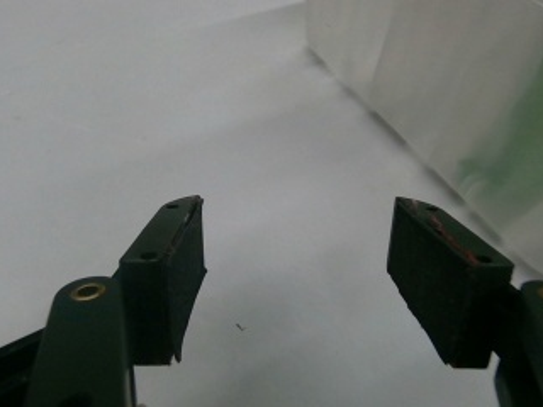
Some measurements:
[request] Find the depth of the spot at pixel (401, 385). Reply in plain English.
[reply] About 13.7 centimeters.
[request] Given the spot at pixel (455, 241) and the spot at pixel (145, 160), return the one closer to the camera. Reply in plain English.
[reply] It's the spot at pixel (455, 241).
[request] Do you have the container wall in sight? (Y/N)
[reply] Y
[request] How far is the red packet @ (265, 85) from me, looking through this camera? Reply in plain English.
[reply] I can't spot any red packet.
